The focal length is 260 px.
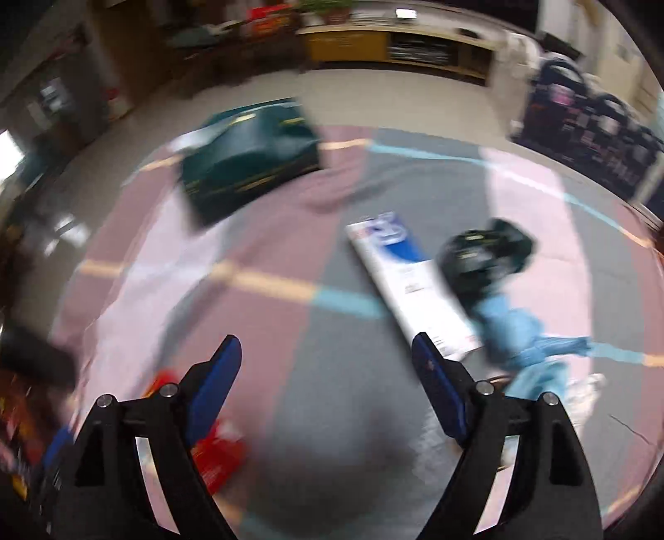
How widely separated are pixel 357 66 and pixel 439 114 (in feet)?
3.275

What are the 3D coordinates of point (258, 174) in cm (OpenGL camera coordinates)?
(-7.0, 9.4, -23.5)

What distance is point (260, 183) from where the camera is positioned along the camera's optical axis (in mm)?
245

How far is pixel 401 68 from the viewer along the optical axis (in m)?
1.533

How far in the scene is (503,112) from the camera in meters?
1.084

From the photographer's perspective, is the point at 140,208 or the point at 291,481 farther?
the point at 140,208

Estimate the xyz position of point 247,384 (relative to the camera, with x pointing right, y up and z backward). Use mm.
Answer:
(-64, -90, -181)

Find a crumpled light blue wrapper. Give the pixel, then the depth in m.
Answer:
(523,337), 0.142 m

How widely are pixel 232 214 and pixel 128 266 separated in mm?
166

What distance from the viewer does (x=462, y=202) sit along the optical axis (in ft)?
0.780

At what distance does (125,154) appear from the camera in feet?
5.328

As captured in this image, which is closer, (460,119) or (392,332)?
(392,332)

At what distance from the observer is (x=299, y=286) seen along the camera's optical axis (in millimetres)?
215

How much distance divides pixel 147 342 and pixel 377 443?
0.752 ft

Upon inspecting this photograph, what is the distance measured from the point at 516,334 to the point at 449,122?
1.403 metres

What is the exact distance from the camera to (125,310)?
8.66 inches

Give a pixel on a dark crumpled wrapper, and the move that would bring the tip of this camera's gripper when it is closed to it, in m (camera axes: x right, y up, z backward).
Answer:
(482,254), offset (0.107, 0.048, -0.028)

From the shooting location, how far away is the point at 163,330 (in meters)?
0.190

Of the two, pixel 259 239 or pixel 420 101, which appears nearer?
pixel 259 239
